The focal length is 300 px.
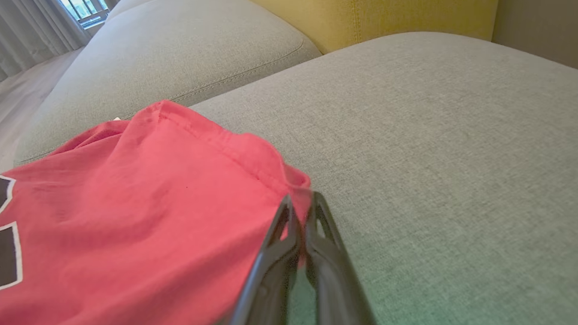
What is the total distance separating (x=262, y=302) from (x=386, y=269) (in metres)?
0.08

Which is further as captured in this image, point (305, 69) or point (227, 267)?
point (305, 69)

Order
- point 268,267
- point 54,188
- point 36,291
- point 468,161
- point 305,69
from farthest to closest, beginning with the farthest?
point 305,69 > point 54,188 > point 468,161 > point 36,291 > point 268,267

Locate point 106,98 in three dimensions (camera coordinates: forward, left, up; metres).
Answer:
(0.482, 0.290, 0.102)

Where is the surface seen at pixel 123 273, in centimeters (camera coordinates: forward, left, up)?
(13.4, 7.6, -5.1)

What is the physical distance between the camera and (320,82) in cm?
28.7

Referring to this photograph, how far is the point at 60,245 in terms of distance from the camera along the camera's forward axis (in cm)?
15.4

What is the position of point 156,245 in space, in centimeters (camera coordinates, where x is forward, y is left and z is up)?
(14.3, 6.5, -4.0)

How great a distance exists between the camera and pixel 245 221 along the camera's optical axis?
0.443ft

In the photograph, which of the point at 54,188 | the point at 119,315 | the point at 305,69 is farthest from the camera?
the point at 305,69

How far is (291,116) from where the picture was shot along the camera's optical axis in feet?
0.80

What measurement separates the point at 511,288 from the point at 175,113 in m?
0.26

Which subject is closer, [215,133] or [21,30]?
[215,133]

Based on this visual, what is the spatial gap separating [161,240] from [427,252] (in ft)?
0.41

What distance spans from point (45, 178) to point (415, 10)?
0.51 metres

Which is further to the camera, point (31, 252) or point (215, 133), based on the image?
point (215, 133)

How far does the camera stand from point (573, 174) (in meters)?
0.14

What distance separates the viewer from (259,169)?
6.21 inches

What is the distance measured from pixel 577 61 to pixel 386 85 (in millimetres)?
421

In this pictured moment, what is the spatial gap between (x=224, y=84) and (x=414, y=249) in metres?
0.41

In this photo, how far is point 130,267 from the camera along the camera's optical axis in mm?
136

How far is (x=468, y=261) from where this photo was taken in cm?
12.2

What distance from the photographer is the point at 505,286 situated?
11.1 centimetres
